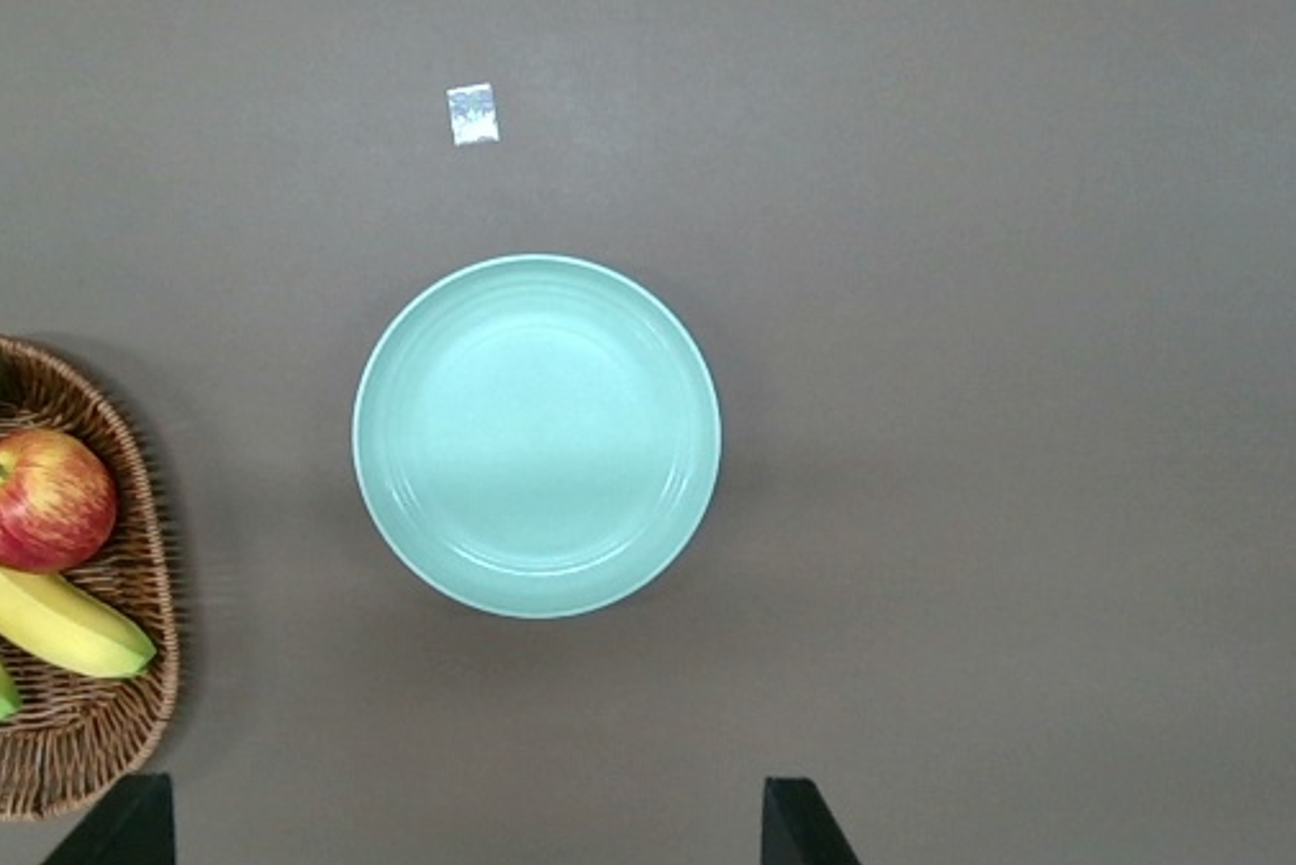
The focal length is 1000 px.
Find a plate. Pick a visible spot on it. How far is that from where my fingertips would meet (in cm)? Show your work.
Where the fingertips would meet: at (471, 797), depth ≈ 16.4 cm
Plate: at (540, 437), depth ≈ 55.1 cm
Forward = object depth - fingertip depth = 55.1 - 16.4 = 38.7 cm
Right of the fingertips ≈ 1.4 cm
Down from the fingertips ≈ -5.4 cm
Total distance = √(forward² + right² + down²) = √(38.7² + 1.4² + (-5.4)²) = 39.1 cm
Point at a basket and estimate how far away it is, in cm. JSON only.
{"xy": [119, 694], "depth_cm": 56.6}
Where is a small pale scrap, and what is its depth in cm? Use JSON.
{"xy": [476, 111], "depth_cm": 53.2}
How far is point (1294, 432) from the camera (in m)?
0.549
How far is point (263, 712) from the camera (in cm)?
58.5
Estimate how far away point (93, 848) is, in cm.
12.5
